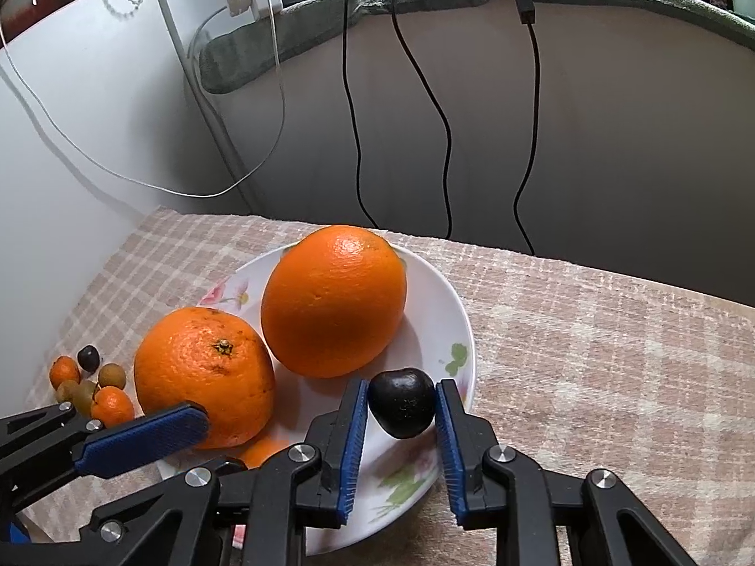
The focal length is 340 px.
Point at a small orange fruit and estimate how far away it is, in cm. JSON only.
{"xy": [332, 309], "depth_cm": 13.6}
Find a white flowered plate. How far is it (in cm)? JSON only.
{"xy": [433, 338], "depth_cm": 15.9}
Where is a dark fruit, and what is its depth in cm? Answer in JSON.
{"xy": [399, 396], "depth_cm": 11.2}
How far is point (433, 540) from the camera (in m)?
0.120
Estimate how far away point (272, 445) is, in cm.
15.7
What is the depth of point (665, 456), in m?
0.115
